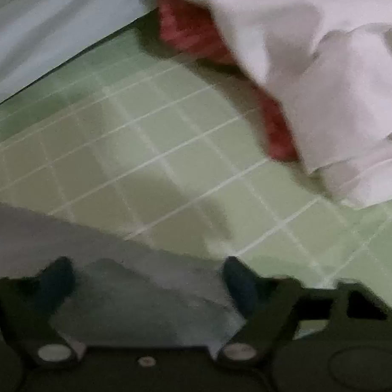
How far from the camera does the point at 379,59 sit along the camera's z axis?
5.65 inches

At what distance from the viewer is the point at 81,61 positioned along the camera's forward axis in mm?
301

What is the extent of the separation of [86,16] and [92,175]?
0.564 feet

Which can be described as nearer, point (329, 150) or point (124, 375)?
point (124, 375)

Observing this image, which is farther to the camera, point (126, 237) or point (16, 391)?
point (126, 237)

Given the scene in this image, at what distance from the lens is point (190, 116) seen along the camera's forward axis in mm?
248

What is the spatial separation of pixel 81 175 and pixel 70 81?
125 mm

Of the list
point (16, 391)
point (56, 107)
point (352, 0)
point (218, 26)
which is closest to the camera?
point (16, 391)

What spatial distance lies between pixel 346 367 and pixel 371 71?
15.3cm

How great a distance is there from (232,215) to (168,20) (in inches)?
6.88

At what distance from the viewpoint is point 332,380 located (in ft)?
0.156

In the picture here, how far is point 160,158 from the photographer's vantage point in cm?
22.3

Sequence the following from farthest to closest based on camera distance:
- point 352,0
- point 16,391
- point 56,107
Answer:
point 56,107 > point 352,0 > point 16,391

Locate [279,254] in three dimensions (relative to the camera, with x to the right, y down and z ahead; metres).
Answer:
(0.050, 0.034, 0.181)

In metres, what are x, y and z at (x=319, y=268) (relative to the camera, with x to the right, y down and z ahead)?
(0.074, 0.043, 0.175)

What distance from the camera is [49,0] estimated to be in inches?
8.77

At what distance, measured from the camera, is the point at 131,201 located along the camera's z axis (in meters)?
0.203

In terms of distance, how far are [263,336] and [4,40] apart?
0.295m

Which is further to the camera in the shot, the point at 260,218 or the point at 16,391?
the point at 260,218

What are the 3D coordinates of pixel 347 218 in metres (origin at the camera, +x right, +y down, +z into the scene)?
(0.100, 0.015, 0.194)

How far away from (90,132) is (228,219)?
0.428 ft

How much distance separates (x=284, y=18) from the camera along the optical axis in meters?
0.171

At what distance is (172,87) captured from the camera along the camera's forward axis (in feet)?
0.882
